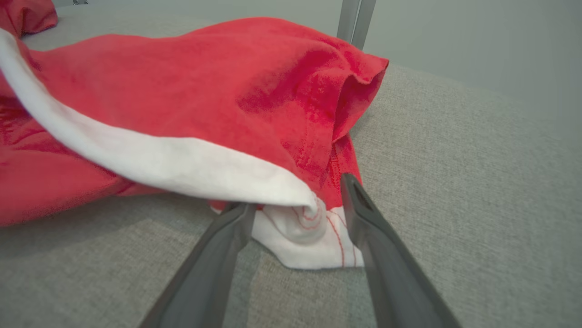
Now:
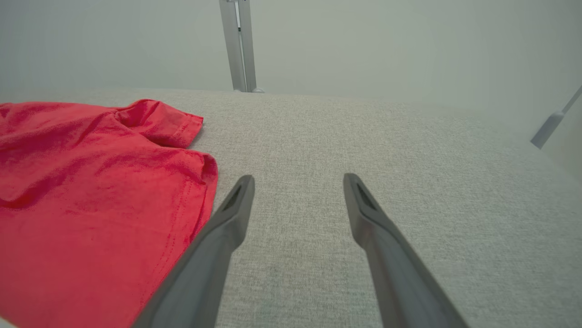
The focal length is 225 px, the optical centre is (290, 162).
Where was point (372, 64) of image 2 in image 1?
[532, 54]
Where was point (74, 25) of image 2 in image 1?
out of view
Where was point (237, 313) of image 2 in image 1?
out of view
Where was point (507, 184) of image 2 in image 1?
out of view
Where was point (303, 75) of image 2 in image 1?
[428, 49]
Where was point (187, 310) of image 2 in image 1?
on the gripper
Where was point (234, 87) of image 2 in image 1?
hidden
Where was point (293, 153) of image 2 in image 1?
[490, 190]
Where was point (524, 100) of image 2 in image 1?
out of view
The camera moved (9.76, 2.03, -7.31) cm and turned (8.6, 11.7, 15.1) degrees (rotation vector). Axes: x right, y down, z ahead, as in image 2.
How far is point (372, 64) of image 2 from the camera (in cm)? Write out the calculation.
Same point in image 1: (532, 54)
Lens distortion: too large to triangulate
Estimated depth ≈ 62.1 cm
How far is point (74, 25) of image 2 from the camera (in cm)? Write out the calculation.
Same point in image 1: out of view, so can't triangulate
Estimated depth ≈ 60.8 cm
